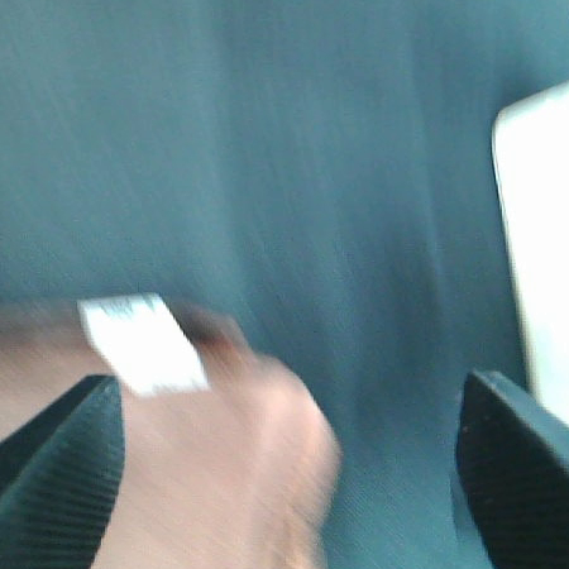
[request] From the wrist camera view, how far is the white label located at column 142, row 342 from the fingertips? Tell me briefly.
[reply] Estimated at 14.0 centimeters.
